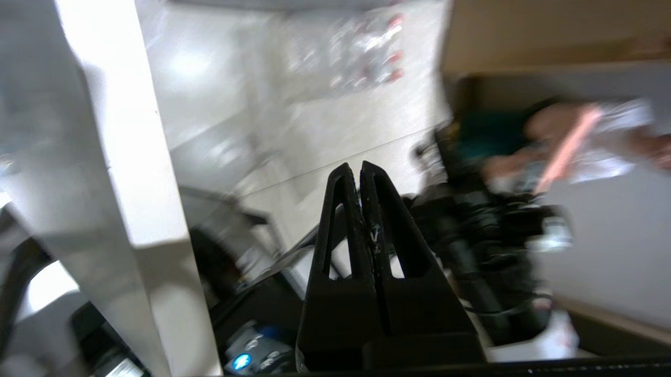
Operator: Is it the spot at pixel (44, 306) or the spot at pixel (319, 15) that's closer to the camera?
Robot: The spot at pixel (44, 306).
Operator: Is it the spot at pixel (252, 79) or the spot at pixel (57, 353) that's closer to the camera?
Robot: The spot at pixel (57, 353).
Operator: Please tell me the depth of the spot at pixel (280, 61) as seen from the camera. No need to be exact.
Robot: 108 centimetres.
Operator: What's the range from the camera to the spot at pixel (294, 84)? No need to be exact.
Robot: 112 centimetres.
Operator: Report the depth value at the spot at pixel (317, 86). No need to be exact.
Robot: 115 centimetres.
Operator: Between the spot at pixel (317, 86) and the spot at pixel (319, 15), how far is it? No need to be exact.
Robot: 22 centimetres.
